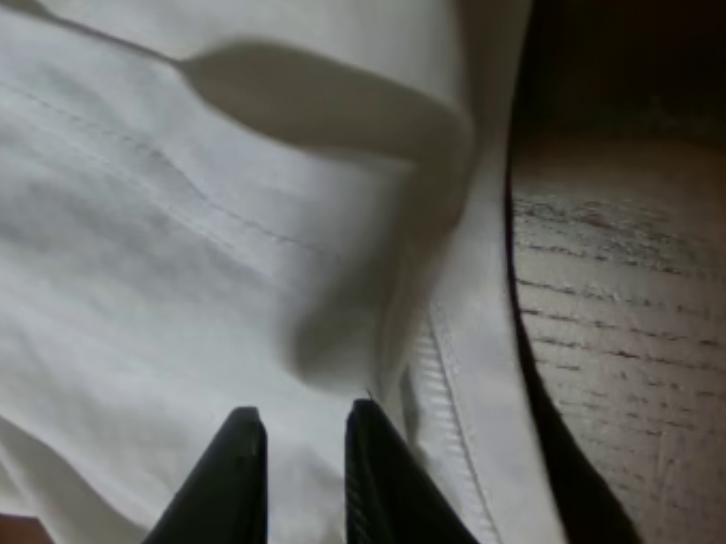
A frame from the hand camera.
Estimate the left/right move needed to align the gripper with the white cloth at [76, 204]. In m, please. Round it.
0.05 meters left
Determine if the end effector, advanced 0.046 meters along its pointing direction, would still be short of the white cloth at [76, 204].
yep
vertical offset of the white cloth at [76, 204] from the tool axis in the gripper frame? In m, please. Round it.
0.01 meters up
